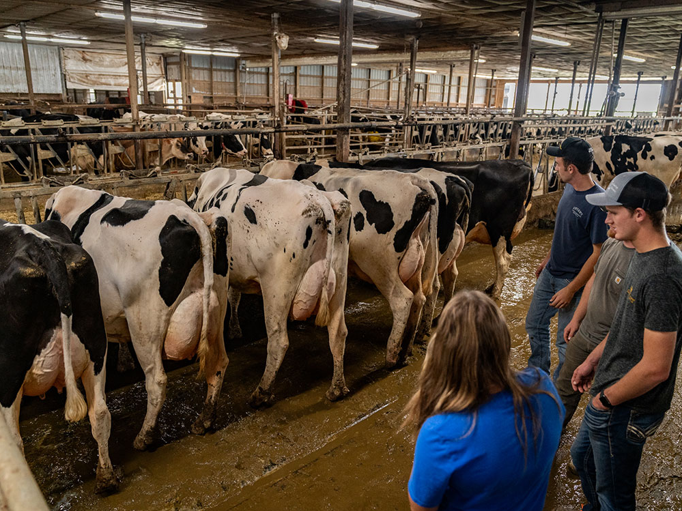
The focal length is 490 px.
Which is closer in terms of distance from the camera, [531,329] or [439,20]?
[531,329]

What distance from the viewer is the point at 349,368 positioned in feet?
15.6

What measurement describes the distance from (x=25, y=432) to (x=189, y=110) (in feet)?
50.6

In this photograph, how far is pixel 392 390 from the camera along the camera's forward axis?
14.4ft

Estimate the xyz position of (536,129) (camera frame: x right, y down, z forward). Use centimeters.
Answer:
(788, -507, 1992)

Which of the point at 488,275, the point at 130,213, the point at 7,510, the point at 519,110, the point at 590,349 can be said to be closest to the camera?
the point at 7,510

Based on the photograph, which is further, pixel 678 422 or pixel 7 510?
pixel 678 422

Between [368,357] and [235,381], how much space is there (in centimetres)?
134

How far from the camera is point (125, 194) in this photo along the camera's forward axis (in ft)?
27.3

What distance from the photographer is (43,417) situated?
383 cm

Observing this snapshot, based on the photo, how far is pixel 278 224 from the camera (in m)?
3.94

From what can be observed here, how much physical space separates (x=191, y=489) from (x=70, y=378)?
106 centimetres

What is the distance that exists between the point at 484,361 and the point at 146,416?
9.36 feet

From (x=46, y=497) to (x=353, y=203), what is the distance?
336 centimetres

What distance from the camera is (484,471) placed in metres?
1.40

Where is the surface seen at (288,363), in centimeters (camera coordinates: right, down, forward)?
(-51, 104, 474)

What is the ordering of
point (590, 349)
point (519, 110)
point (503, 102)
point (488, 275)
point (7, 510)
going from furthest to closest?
1. point (503, 102)
2. point (519, 110)
3. point (488, 275)
4. point (590, 349)
5. point (7, 510)

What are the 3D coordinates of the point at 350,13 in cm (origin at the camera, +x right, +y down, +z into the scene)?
(14, -349, 714)

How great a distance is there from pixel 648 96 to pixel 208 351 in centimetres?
5385

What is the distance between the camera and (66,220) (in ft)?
12.1

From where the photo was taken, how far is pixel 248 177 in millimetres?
4695

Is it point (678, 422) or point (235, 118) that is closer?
point (678, 422)

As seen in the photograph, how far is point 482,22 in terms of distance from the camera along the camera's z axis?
12241 millimetres
